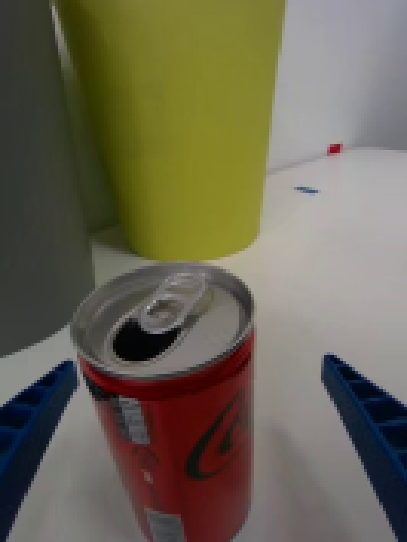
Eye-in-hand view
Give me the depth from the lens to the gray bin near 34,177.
approx. 20.8 cm
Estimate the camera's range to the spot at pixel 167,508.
approx. 10.6 cm
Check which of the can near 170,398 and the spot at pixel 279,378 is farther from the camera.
the spot at pixel 279,378
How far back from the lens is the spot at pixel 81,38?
approx. 24.3 cm
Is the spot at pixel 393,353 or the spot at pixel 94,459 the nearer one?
the spot at pixel 94,459
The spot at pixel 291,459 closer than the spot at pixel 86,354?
no
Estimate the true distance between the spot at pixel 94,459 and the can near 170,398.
approx. 11.5 cm
